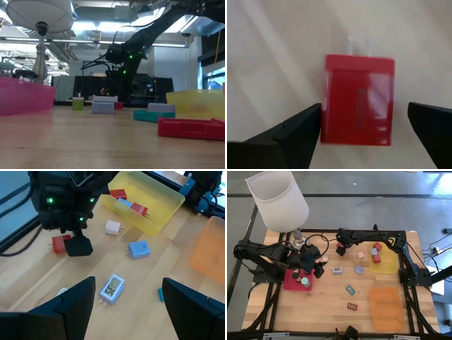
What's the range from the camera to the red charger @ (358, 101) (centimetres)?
9.1
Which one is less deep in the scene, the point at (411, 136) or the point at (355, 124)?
point at (355, 124)
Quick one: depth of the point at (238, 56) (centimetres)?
12.5
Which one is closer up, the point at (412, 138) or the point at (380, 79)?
point at (380, 79)
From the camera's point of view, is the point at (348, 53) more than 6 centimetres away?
yep
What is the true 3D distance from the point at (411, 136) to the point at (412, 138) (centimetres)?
0.1
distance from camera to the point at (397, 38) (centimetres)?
12.1
